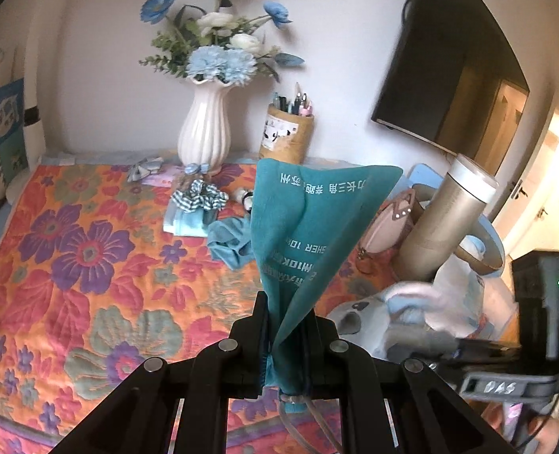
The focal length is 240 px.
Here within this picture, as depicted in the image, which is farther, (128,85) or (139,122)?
(139,122)

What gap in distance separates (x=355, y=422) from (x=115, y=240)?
30.4cm

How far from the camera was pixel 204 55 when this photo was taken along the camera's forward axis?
0.269 m

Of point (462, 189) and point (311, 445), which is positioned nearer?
point (311, 445)

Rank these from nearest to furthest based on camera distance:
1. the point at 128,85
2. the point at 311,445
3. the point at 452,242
1. the point at 311,445
2. the point at 452,242
3. the point at 128,85

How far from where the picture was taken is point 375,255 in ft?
1.138

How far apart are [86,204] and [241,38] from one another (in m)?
0.338

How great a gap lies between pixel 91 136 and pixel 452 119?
91.6 centimetres

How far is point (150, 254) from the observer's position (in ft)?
0.834

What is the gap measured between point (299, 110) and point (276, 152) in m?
0.101

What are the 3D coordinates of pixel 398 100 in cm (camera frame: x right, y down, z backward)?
(26.7, -28.8, -45.1)

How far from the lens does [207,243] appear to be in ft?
0.901

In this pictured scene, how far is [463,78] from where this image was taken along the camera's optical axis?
0.441 meters

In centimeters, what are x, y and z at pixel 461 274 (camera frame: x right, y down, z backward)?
(26.8, 6.7, -28.3)

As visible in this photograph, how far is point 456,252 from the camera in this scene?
0.329m

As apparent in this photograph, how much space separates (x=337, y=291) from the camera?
11.22 inches

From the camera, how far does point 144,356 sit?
0.167 meters

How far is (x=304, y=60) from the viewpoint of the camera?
16.91 inches

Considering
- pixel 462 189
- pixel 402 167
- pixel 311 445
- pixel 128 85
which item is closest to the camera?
pixel 311 445

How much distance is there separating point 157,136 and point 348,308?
0.472 meters

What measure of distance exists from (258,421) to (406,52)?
0.646 m

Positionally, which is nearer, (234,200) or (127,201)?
(127,201)

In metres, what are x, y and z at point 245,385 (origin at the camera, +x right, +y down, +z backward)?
(-0.010, 0.048, -0.062)
